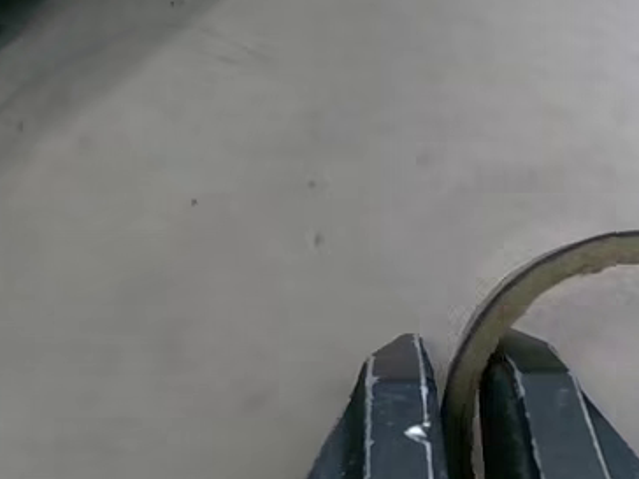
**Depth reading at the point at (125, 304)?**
around 10.6 centimetres

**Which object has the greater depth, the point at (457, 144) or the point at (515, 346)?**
the point at (457, 144)

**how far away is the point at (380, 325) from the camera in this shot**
around 10.3 centimetres

